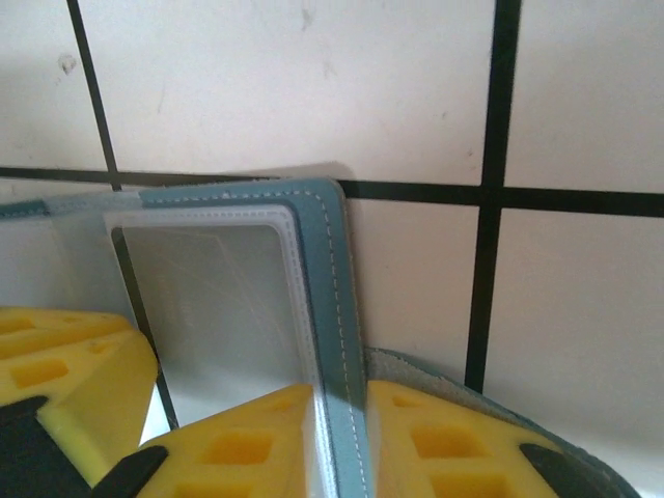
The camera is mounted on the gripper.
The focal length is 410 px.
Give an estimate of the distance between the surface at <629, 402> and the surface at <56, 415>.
About 11.1 centimeters.
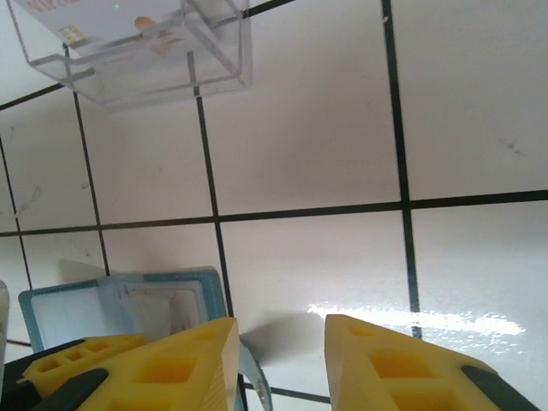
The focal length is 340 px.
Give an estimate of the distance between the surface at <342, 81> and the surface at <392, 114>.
About 2.7 centimeters.
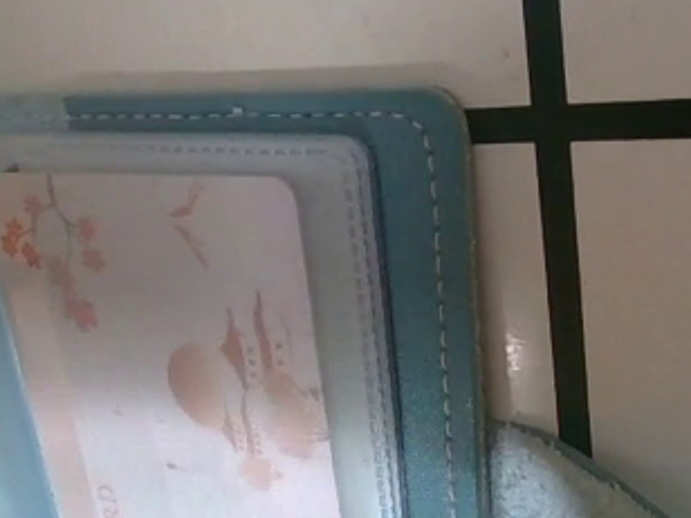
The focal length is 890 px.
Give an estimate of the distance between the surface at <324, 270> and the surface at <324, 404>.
About 1.9 centimeters.
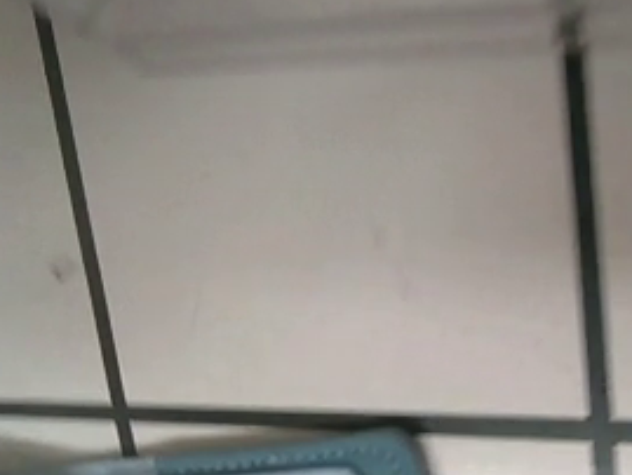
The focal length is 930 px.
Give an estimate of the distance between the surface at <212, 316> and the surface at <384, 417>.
About 3.8 centimeters.
